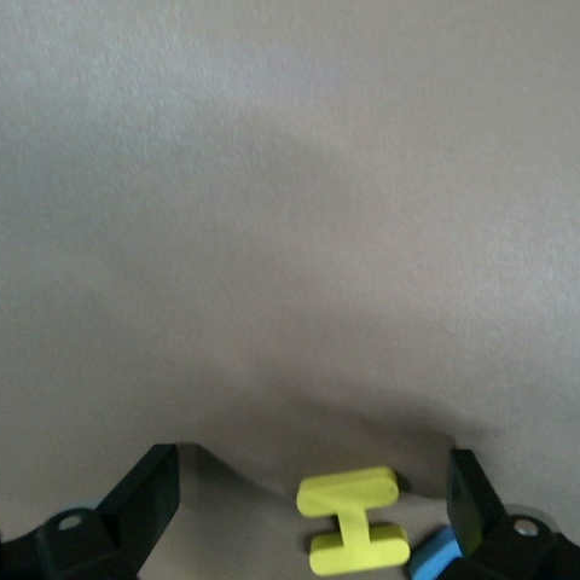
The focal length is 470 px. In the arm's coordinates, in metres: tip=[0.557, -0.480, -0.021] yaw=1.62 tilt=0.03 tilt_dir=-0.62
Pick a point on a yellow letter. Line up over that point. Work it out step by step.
Yellow letter: pixel (352, 521)
Going straight down, the gripper lands at: (313, 472)
Gap right in the picture ≈ 0.013 m
Gap up in the picture ≈ -0.006 m
Picture right, in the arm's axes = (cos(yaw), sin(yaw)) = (cos(1.62), sin(1.62)) = (-0.049, 0.999)
Picture up, in the arm's axes = (-sin(yaw), cos(yaw)) = (-0.999, -0.049)
Move = gap right × picture right + gap up × picture up = 0.013 × (-0.049, 0.999) + (-0.006) × (-0.999, -0.049) = (0.005, 0.013) m
New position = tip + move = (0.557, -0.480) + (0.005, 0.013) = (0.562, -0.467) m
Length of the move = √(0.005² + 0.013²) = 0.014 m
Already lined up (within 0.02 m)? 0.014 < 0.02, so yes
